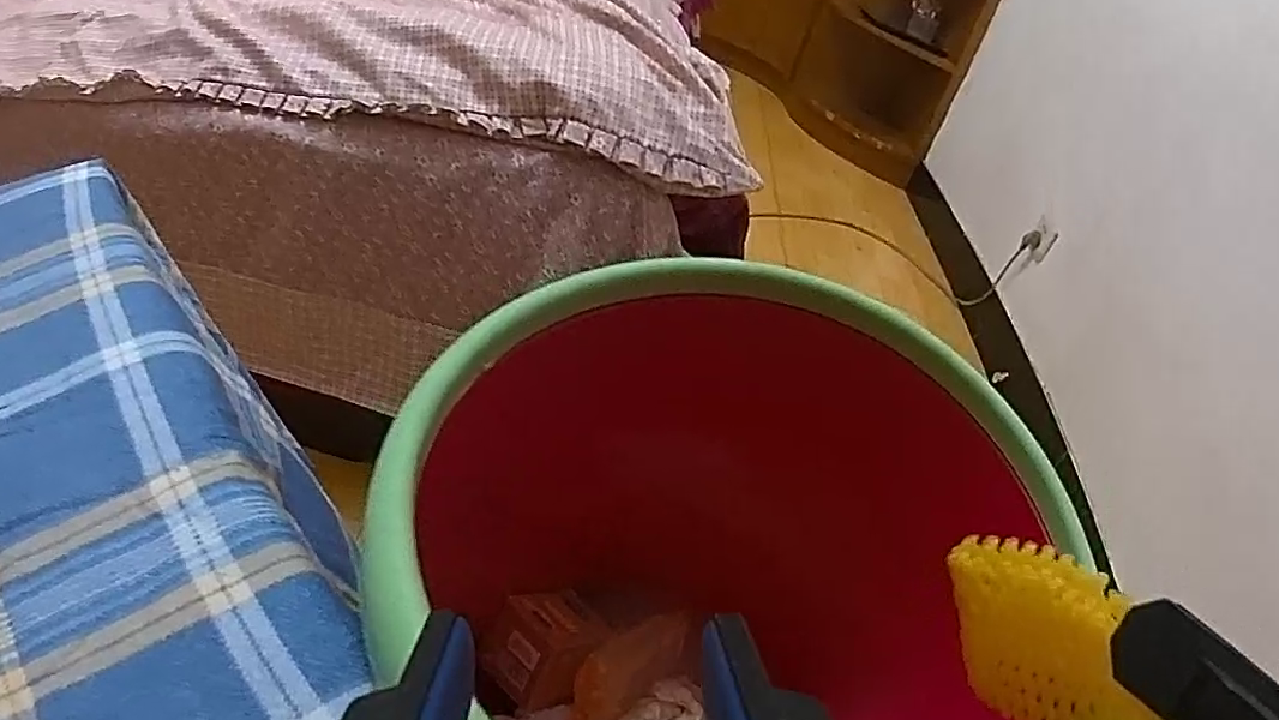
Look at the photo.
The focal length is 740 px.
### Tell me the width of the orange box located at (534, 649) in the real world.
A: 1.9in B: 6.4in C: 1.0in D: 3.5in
A: 1.9in

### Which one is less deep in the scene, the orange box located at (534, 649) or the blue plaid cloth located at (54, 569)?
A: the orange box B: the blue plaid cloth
B: the blue plaid cloth

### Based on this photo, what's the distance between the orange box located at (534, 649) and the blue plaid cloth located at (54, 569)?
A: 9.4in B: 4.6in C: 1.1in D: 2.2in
A: 9.4in

